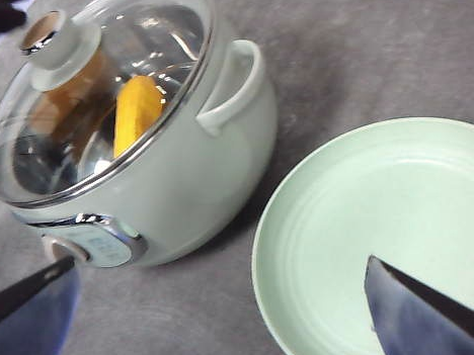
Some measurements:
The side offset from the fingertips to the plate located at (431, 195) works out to 0.150 m right.
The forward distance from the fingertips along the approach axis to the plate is 0.185 m.
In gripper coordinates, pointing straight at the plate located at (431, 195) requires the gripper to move down.
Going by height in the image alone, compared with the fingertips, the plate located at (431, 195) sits higher.
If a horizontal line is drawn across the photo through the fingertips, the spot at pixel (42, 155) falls above it.
